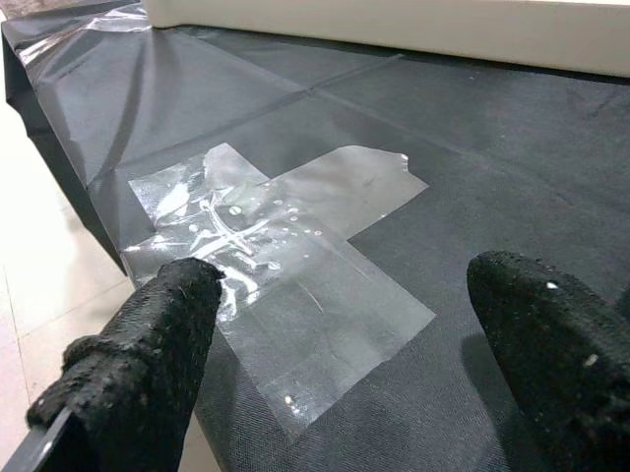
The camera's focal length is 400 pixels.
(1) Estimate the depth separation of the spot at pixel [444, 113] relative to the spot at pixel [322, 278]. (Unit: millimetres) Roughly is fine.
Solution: ~75 millimeters
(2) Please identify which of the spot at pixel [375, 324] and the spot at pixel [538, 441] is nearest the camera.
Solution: the spot at pixel [538, 441]
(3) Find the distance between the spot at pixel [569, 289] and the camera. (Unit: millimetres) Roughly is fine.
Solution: ~71 millimeters
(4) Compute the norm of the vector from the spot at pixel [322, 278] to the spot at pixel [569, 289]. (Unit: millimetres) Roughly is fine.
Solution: ~77 millimeters
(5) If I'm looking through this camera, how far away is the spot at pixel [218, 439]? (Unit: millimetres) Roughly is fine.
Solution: ~102 millimeters
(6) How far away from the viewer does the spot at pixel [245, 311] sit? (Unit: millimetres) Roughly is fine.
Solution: ~129 millimeters
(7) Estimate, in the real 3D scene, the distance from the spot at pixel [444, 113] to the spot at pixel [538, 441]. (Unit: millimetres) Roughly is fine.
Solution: ~171 millimeters
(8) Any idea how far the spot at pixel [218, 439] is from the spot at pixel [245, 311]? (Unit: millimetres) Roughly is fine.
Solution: ~39 millimeters
